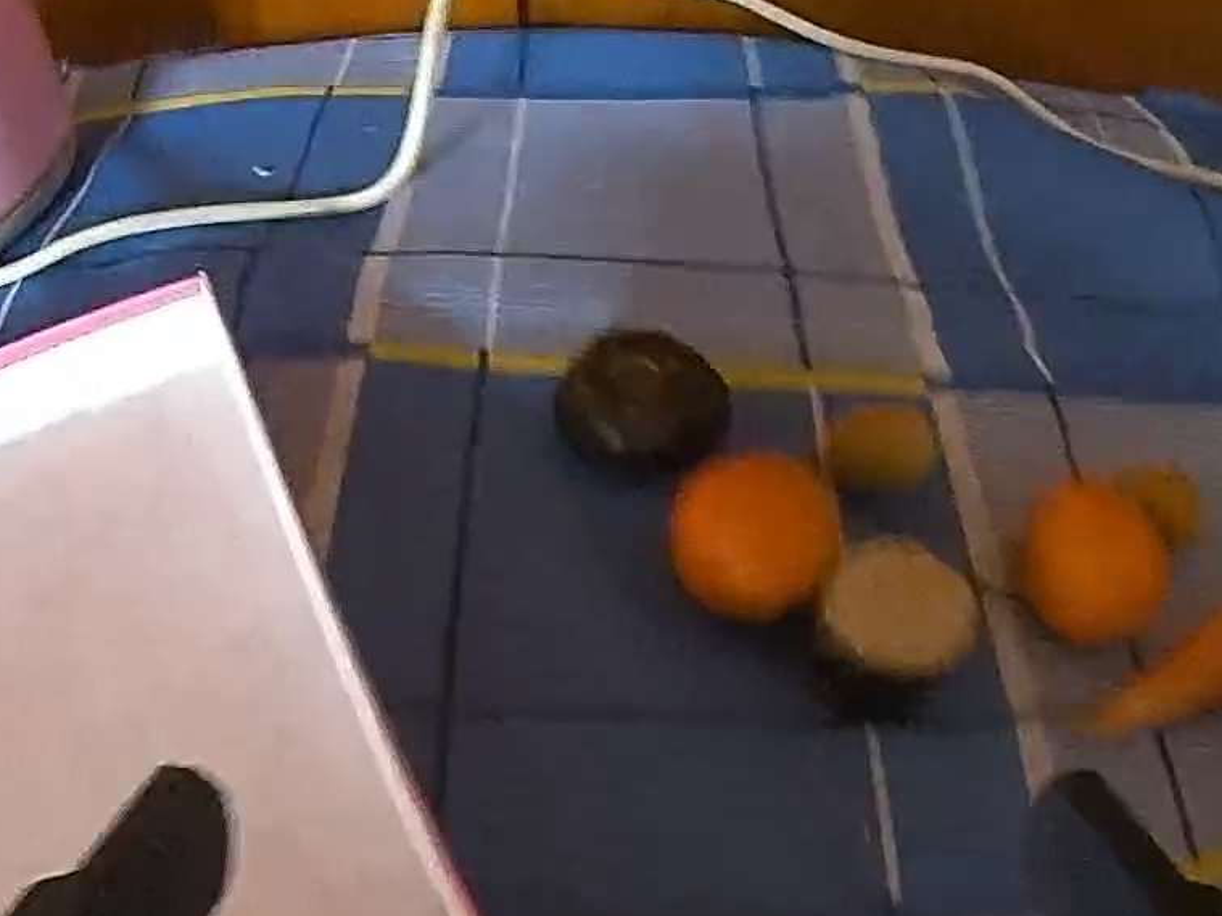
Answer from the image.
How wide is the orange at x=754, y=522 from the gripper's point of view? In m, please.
0.037 meters
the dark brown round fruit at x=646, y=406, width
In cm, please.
4.4 centimeters
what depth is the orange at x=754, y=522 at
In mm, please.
209 millimeters
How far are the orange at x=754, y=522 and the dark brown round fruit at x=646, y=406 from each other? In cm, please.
4.8 centimeters
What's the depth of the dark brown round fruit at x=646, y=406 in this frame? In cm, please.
24.3 centimeters
